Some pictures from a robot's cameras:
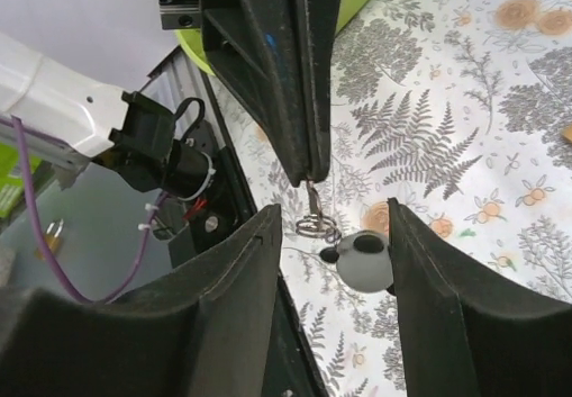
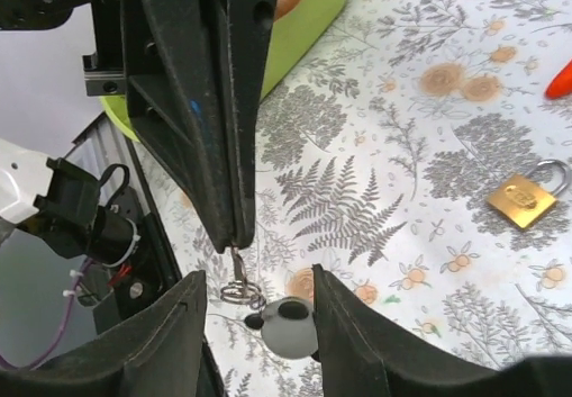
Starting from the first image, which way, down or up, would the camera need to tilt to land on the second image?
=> Up
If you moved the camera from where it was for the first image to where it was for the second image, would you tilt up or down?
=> Up
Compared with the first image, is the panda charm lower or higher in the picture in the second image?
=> Lower
